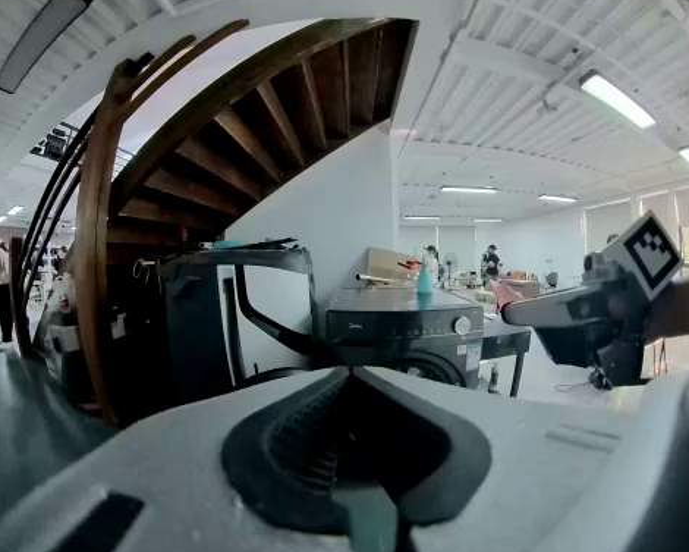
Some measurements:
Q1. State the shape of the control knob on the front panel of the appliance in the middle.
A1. The control knob is round.

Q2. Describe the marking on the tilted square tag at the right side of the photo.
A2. A black-and-white fiducial marker pattern

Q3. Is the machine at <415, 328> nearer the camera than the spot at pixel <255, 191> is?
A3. yep

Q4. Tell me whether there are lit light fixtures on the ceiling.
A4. Yes, there are lit ceiling lights.

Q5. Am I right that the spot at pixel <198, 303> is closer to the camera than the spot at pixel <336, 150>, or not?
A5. yep

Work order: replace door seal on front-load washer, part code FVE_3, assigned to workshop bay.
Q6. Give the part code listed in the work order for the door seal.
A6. The part code listed for the door seal is FVE_3.

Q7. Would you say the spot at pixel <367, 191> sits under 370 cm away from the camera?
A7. yep

